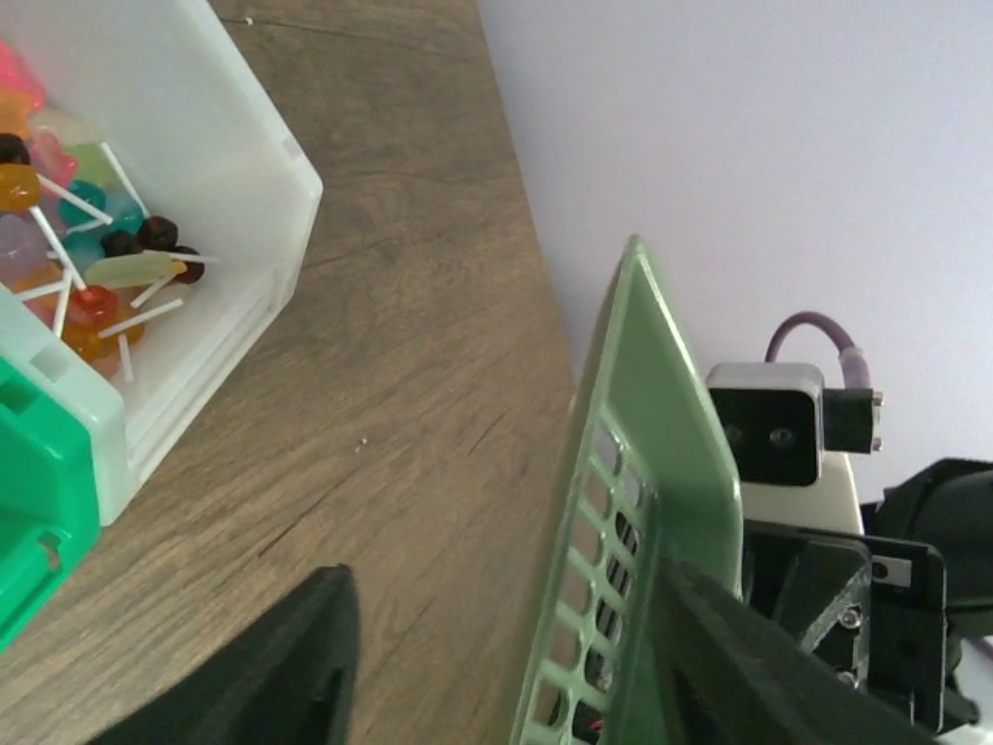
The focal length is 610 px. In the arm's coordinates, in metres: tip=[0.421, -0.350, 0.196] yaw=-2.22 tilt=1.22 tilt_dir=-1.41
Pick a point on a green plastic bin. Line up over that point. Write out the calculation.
Green plastic bin: pixel (646, 485)
Going straight down, the gripper lands at: (25, 590)
Offset right in the picture ~ 0.056 m
Offset up in the picture ~ 0.024 m
Picture right, in the arm's axes = (cos(yaw), sin(yaw)) = (cos(-2.22), sin(-2.22)) = (-0.605, -0.797)
Picture up, in the arm's axes = (-sin(yaw), cos(yaw)) = (0.797, -0.605)
Move = offset right * picture right + offset up * picture up = 0.056 * (-0.605, -0.797) + 0.024 * (0.797, -0.605) = (-0.015, -0.059) m
Goal = tip + move = (0.421, -0.350) + (-0.015, -0.059) = (0.406, -0.409) m
Distance to move = sqrt((-0.015)**2 + (-0.059)**2) = 0.061 m
Lined up before the move (within 0.02 m)? 0.061 >= 0.02, so no
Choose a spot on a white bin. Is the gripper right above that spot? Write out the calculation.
White bin: pixel (157, 73)
Going straight down, the gripper lands at: (25, 590)
Offset right in the picture ~ -0.005 m (measured in the arm's xy plane; from this camera angle, the point appears right of the landing spot)
Offset up in the picture ~ 0.158 m
Picture right, in the arm's axes = (cos(yaw), sin(yaw)) = (cos(-2.22), sin(-2.22)) = (-0.605, -0.797)
Picture up, in the arm's axes = (-sin(yaw), cos(yaw)) = (0.797, -0.605)
Move = offset right * picture right + offset up * picture up = -0.005 * (-0.605, -0.797) + 0.158 * (0.797, -0.605) = (0.129, -0.092) m
Goal = tip + move = (0.421, -0.350) + (0.129, -0.092) = (0.550, -0.442) m
Distance to move = sqrt(0.129**2 + (-0.092)**2) = 0.158 m
Lined up (within 0.02 m)? 0.158 >= 0.02, so no
